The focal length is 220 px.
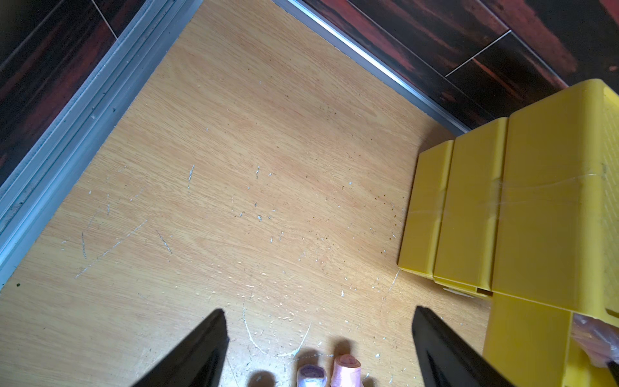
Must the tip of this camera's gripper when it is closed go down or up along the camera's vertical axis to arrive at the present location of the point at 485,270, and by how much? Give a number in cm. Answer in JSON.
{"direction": "down", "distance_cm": 2.3}

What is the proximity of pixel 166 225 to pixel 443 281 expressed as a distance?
357mm

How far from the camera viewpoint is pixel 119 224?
0.256 m

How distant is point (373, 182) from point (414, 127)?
0.142m

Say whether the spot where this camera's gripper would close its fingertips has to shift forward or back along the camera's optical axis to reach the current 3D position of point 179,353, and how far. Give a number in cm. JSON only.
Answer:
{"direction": "back", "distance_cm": 2.9}

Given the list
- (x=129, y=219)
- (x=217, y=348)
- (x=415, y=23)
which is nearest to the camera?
(x=217, y=348)

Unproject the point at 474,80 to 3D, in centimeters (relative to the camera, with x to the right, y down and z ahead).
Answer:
(27.3, -18.9, 37.9)

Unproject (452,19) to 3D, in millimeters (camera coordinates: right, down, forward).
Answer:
(187, -230, 301)

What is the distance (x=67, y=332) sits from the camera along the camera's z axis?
0.231 m

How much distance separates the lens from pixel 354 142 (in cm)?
37.5

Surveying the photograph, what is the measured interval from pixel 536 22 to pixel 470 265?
0.958 ft

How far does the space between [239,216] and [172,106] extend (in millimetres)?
165

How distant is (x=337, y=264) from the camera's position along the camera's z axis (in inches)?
13.27

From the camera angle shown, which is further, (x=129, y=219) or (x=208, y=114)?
(x=208, y=114)

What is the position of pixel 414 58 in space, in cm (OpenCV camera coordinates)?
(17.1, -22.6, 38.1)

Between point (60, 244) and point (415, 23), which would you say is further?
point (415, 23)

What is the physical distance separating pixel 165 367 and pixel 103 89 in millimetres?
361

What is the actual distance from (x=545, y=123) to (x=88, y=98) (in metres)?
0.535

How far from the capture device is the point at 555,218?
7.68 inches

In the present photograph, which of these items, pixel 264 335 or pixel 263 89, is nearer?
pixel 264 335

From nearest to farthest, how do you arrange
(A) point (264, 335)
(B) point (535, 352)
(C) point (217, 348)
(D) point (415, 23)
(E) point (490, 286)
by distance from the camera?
(C) point (217, 348)
(B) point (535, 352)
(E) point (490, 286)
(A) point (264, 335)
(D) point (415, 23)

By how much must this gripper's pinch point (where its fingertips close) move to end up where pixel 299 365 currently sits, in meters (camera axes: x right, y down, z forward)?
(-0.026, 0.169, 0.205)

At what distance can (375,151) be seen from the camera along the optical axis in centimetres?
38.7

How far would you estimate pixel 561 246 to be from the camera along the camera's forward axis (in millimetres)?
184

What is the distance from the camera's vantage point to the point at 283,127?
1.109 ft

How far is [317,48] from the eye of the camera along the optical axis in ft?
1.234

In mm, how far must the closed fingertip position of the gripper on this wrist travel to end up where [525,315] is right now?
214
